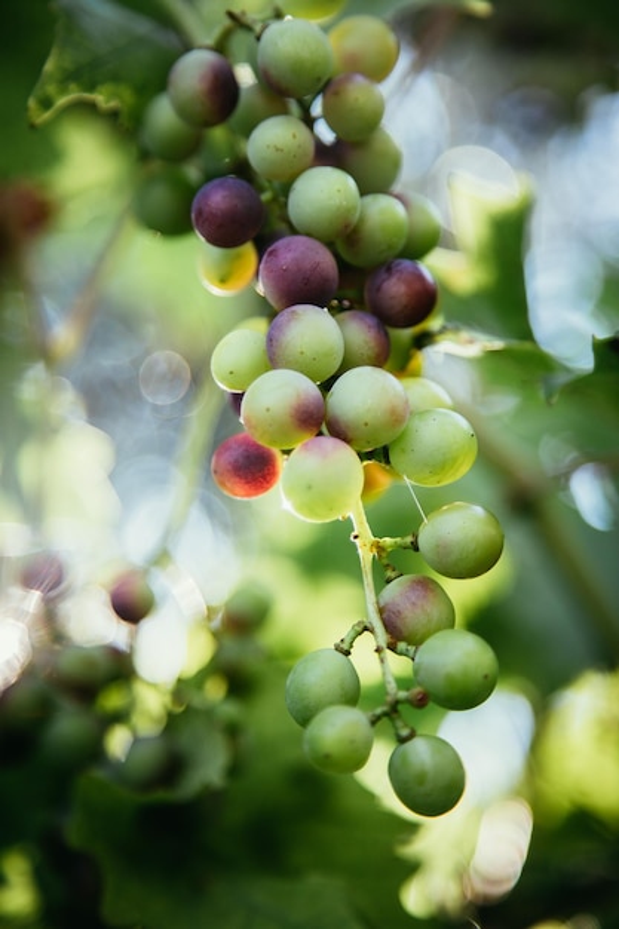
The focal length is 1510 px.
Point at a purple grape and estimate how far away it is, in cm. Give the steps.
Pixel: (297, 272)
Edges: (259, 272), (337, 273)
Apparent span = √((337 - 259)² + (273 - 272)²) = 78 px
Actual span ≈ 1.5 cm
Distance from the camera = focal length · actual span / apparent span = 1510 · 1.5 / 78 = 29.0 cm
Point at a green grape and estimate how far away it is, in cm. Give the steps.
Pixel: (434, 447)
Edges: (391, 463), (474, 432)
Apparent span = √((474 - 391)² + (463 - 432)²) = 89 px
Actual span ≈ 1.6 cm
Distance from the camera = focal length · actual span / apparent span = 1510 · 1.6 / 89 = 27.1 cm
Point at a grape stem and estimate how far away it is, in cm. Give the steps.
Pixel: (377, 622)
Edges: (359, 500), (401, 741)
Apparent span = √((401 - 359)² + (741 - 500)²) = 245 px
Actual span ≈ 4.4 cm
Distance from the camera = focal length · actual span / apparent span = 1510 · 4.4 / 245 = 27.1 cm
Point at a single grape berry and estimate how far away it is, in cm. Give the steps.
Pixel: (456, 668)
Edges: (416, 652), (495, 686)
Apparent span = √((495 - 416)² + (686 - 652)²) = 86 px
Actual span ≈ 1.4 cm
Distance from the camera = focal length · actual span / apparent span = 1510 · 1.4 / 86 = 24.6 cm
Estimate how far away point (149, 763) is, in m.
0.362
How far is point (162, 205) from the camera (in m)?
0.347
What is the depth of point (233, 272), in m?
0.319
